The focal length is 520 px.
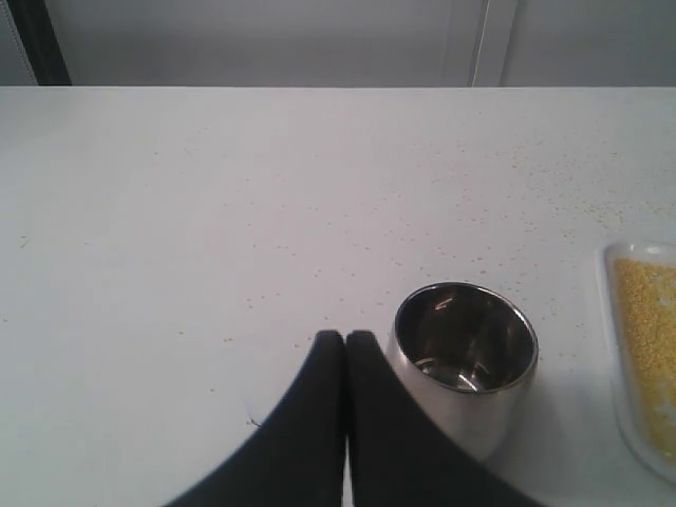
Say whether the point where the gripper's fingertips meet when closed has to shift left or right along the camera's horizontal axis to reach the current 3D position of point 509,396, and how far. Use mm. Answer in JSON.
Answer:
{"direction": "right", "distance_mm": 75}

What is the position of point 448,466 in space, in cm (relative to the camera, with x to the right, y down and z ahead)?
(1.4, 3.0, 6.7)

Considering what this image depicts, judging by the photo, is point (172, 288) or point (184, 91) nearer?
point (172, 288)

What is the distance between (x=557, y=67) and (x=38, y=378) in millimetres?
999

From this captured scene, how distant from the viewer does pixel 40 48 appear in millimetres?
888

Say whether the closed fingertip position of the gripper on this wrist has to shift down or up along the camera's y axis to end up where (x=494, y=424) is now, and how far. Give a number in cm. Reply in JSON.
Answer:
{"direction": "down", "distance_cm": 5.7}

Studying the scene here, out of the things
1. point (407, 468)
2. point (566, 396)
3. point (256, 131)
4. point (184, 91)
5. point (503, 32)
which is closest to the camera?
point (407, 468)

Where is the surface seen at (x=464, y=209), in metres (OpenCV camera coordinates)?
(0.110, -0.018, 0.448)

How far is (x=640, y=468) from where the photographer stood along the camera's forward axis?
26.9cm

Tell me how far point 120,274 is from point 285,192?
0.155 meters

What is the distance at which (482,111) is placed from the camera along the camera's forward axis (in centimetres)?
60.6

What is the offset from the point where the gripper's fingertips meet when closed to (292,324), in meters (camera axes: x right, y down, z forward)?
(-0.030, 0.030, 0.221)

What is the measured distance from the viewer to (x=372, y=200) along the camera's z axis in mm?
458

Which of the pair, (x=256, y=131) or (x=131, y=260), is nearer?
(x=131, y=260)

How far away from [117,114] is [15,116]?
108 millimetres

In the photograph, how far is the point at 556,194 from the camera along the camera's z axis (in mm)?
468

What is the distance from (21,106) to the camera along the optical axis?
598 mm

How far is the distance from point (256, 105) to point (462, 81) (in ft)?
1.760

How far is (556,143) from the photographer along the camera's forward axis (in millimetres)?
547

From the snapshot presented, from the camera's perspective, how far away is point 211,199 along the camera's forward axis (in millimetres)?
454

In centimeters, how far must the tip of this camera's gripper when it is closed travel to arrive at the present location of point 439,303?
16.6

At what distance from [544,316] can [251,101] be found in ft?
1.364

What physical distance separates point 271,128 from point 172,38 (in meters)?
0.475

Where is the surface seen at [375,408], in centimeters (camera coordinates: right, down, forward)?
(0.6, 2.8, 8.3)

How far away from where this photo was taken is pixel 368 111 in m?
0.602

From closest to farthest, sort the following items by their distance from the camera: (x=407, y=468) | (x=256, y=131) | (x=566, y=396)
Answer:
1. (x=407, y=468)
2. (x=566, y=396)
3. (x=256, y=131)

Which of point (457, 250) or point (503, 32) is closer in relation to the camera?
point (457, 250)
